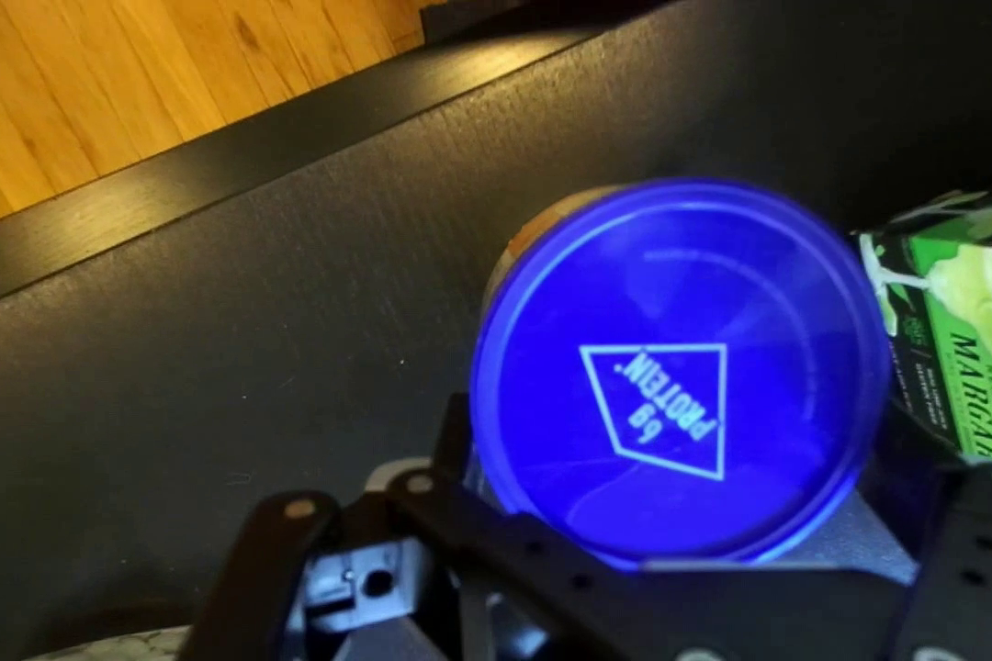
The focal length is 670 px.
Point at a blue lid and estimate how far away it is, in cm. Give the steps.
Location: (680, 377)
Edges: (472, 377), (889, 364)
Size in pixels = √((889 - 472)² + (377 - 364)²) = 417 px
True size ≈ 8.6 cm
Depth = focal length · true size / size in pixels = 670 · 8.6 / 417 = 13.8 cm
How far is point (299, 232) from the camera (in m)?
0.252
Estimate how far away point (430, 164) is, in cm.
25.1
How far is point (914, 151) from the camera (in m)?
0.260
